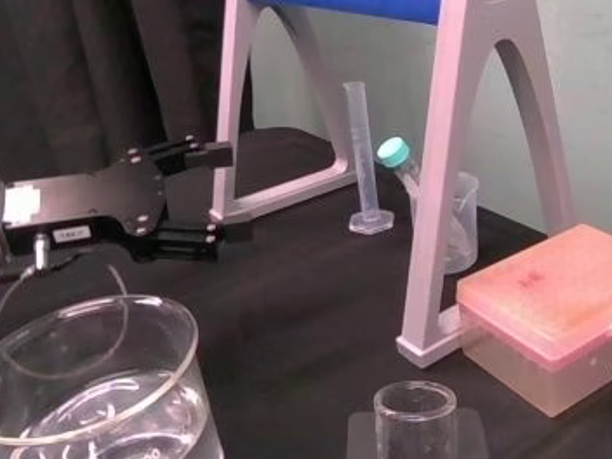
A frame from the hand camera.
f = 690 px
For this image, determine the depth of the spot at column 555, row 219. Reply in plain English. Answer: The spot at column 555, row 219 lies at roughly 478 mm from the camera.
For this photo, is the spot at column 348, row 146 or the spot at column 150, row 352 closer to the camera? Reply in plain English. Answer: The spot at column 348, row 146 and the spot at column 150, row 352 differ in depth, and the closer of them is the spot at column 150, row 352.
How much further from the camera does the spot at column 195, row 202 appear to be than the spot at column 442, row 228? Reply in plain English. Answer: Depth-wise, the spot at column 195, row 202 exceeds the spot at column 442, row 228 by 315 mm.
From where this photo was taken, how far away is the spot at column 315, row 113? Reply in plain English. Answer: Looking through the camera, the spot at column 315, row 113 is about 1449 mm away.
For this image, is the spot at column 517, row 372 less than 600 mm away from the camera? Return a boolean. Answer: True
